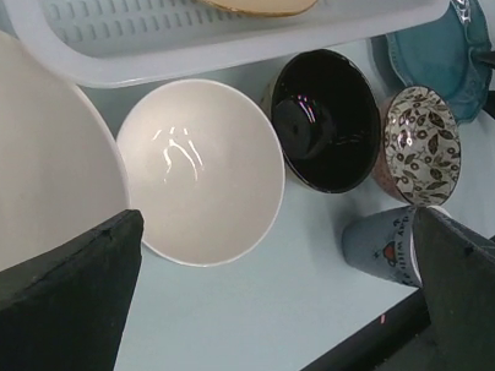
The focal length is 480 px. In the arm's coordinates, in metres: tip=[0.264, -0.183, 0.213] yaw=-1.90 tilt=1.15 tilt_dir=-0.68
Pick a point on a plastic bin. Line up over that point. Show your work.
Plastic bin: pixel (97, 12)
Spot straight below the gripper: (91, 229)
Error right in the image ~ -0.006 m
Error up in the image ~ 0.145 m
Image right, in the arm's axes = (cos(yaw), sin(yaw)) = (cos(-1.90), sin(-1.90)) = (-0.323, -0.946)
Image up, in the arm's axes = (-sin(yaw), cos(yaw)) = (0.946, -0.323)
Move = error right * image right + error up * image up = -0.006 * (-0.323, -0.946) + 0.145 * (0.946, -0.323) = (0.139, -0.041) m
New position = tip + move = (0.264, -0.183) + (0.139, -0.041) = (0.403, -0.224) m
Length of the move = sqrt(0.139**2 + (-0.041)**2) = 0.145 m
Lined up before moving (within 0.02 m)? 0.145 >= 0.02, so no
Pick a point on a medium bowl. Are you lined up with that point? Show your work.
Medium bowl: pixel (418, 165)
Spot straight below the gripper: (91, 229)
Error right in the image ~ 0.318 m
Error up in the image ~ 0.065 m
Image right, in the arm's axes = (cos(yaw), sin(yaw)) = (cos(-1.90), sin(-1.90)) = (-0.323, -0.946)
Image up, in the arm's axes = (-sin(yaw), cos(yaw)) = (0.946, -0.323)
Move = error right * image right + error up * image up = 0.318 * (-0.323, -0.946) + 0.065 * (0.946, -0.323) = (-0.041, -0.322) m
New position = tip + move = (0.264, -0.183) + (-0.041, -0.322) = (0.223, -0.505) m
Length of the move = sqrt((-0.041)**2 + (-0.322)**2) = 0.325 m
Lined up (within 0.02 m)? 0.325 >= 0.02, so no
